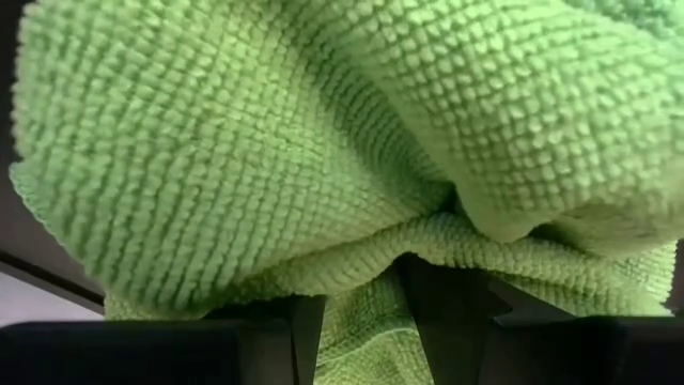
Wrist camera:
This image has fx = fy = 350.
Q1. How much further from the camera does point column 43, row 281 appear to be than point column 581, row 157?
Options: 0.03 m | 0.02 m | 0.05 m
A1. 0.05 m

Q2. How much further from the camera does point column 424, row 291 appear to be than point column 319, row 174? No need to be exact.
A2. 0.02 m

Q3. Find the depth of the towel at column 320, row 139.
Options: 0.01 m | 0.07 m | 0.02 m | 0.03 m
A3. 0.07 m

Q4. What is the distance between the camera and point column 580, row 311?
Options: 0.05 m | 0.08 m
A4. 0.08 m

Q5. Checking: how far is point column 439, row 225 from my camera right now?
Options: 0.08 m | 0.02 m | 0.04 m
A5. 0.08 m

